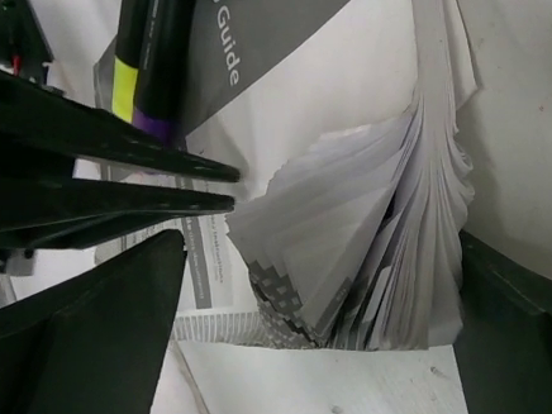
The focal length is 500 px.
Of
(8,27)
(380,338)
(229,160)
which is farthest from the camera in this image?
(8,27)

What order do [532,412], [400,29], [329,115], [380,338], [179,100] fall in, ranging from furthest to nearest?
1. [179,100]
2. [329,115]
3. [400,29]
4. [380,338]
5. [532,412]

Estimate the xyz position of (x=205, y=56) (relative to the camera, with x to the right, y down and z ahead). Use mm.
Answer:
(-31, -67, 221)

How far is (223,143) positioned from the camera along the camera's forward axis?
0.22 metres

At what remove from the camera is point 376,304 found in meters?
0.11

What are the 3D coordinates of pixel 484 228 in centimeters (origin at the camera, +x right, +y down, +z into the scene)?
(5.8, 0.6, 13.4)

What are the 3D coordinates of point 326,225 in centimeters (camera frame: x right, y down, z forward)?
(1.2, 0.5, 12.2)

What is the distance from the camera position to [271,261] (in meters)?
0.13

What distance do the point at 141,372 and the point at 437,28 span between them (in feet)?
0.37

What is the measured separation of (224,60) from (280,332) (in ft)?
0.41

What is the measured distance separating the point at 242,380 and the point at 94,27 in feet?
0.79

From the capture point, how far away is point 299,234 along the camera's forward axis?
0.412ft

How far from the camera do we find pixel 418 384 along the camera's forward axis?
165mm

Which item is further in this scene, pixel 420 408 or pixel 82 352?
pixel 420 408

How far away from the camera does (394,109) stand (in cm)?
14.1

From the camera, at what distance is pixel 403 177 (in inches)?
4.65

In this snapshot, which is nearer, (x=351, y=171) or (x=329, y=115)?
(x=351, y=171)

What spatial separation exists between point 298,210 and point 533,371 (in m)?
0.07

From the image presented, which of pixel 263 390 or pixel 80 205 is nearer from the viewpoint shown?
pixel 80 205

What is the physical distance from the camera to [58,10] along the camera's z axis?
0.38 metres

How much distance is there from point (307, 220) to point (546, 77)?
2.68 inches

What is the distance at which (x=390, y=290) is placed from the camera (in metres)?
0.11

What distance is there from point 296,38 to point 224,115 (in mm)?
56
